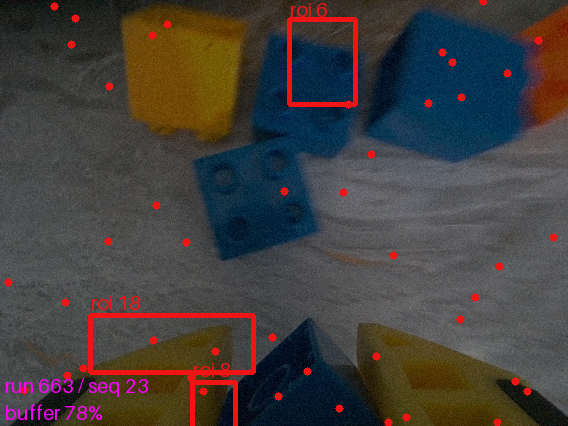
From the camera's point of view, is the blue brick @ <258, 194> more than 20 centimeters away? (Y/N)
N.

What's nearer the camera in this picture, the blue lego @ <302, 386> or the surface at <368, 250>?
blue lego @ <302, 386>

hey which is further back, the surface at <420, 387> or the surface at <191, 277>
surface at <191, 277>

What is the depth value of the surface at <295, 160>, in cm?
10.5

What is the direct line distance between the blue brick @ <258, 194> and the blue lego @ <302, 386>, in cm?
5.5

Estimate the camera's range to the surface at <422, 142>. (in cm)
12.1

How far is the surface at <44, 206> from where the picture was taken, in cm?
11.5

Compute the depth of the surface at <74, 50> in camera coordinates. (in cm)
12.0

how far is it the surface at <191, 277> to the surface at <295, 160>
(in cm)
5.3

